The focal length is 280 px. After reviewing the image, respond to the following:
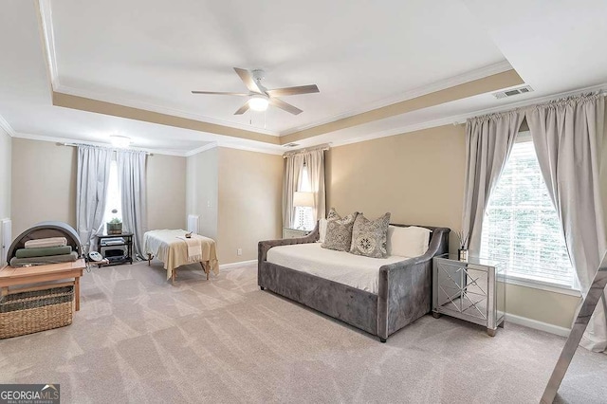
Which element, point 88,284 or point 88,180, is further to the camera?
point 88,180

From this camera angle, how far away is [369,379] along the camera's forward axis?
6.75ft

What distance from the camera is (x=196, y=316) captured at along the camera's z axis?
3129mm

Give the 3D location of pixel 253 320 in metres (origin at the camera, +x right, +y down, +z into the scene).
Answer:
(-0.55, 1.30, 3.06)

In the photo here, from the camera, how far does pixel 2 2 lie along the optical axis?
5.22ft

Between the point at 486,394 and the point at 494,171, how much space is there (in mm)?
2285

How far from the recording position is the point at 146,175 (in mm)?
6219

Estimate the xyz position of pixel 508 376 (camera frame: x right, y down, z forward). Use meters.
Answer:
(1.58, 1.34, 2.13)

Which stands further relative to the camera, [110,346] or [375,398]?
[110,346]

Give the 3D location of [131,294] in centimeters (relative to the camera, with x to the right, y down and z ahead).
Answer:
(-237, 127, 382)

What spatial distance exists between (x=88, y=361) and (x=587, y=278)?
4436 mm

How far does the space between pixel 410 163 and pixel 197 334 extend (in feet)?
11.3

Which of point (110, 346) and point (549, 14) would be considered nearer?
point (549, 14)

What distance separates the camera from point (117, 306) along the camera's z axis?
3377mm

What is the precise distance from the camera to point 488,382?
6.71ft

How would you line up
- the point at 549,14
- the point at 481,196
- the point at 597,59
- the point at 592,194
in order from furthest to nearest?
the point at 481,196
the point at 592,194
the point at 597,59
the point at 549,14

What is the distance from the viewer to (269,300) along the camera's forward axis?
3689 millimetres

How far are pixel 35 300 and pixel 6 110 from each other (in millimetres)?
2543

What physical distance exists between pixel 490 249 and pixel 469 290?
64 centimetres

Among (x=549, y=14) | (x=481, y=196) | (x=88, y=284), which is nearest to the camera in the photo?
(x=549, y=14)

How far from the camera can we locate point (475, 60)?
259 centimetres

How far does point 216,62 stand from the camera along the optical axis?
2.70 metres

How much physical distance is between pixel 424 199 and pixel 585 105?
5.95ft
